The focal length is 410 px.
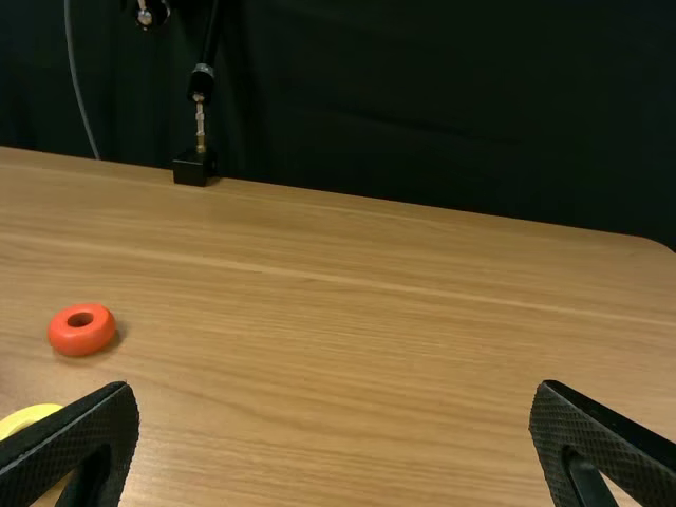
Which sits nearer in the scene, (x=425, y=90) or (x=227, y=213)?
(x=227, y=213)

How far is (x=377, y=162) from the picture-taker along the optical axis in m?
0.691

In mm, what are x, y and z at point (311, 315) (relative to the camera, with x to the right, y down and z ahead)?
(-18, 53, 367)

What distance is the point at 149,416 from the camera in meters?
0.261

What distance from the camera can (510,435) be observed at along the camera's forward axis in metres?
0.281

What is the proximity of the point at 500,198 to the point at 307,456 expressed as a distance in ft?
1.898

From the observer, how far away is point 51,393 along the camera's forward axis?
0.874 feet

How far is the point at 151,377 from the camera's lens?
11.33 inches

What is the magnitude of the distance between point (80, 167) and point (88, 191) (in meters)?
0.094

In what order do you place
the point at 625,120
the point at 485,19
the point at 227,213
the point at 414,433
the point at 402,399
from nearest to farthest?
1. the point at 414,433
2. the point at 402,399
3. the point at 227,213
4. the point at 485,19
5. the point at 625,120

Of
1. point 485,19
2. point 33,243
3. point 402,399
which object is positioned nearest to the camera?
point 402,399

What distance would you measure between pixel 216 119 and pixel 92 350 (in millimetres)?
498

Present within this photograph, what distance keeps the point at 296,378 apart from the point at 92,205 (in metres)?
0.363

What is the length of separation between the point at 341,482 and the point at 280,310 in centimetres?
16.3

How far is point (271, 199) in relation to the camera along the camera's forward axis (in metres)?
0.573

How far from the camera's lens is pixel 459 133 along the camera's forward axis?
2.138ft

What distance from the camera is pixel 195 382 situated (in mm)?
288

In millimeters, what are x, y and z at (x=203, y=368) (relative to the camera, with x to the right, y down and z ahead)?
(-94, 83, 301)

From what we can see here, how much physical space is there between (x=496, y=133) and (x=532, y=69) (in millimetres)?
100

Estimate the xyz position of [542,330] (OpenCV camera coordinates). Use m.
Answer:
(0.201, 0.071, 0.389)

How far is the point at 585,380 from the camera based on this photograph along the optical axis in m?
0.336
